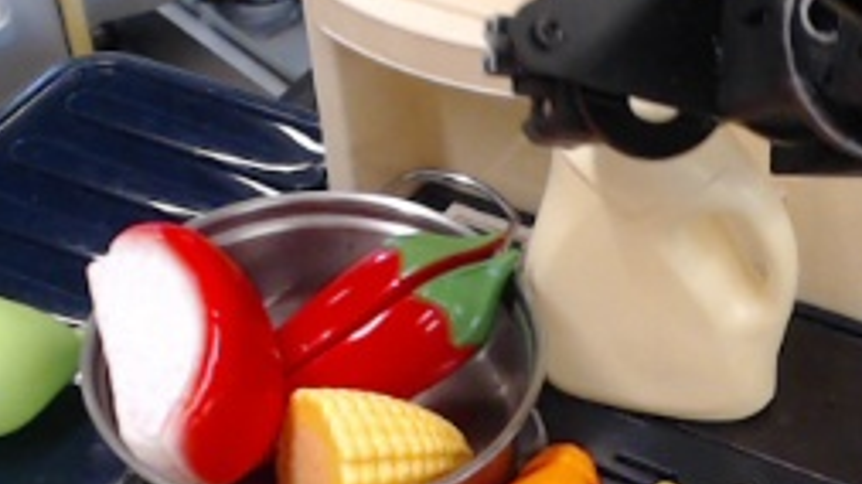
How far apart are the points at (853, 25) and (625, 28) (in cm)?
5.5
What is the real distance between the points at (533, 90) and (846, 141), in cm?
8.3
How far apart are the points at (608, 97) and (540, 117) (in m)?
0.015
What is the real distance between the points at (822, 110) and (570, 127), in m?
0.065
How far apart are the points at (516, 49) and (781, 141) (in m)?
0.050
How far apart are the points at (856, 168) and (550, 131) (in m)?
0.067
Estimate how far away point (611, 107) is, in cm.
37.5
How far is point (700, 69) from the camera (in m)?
0.361
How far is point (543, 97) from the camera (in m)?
0.376
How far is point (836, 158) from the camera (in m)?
0.418
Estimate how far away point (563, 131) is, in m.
0.371
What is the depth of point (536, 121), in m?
0.380
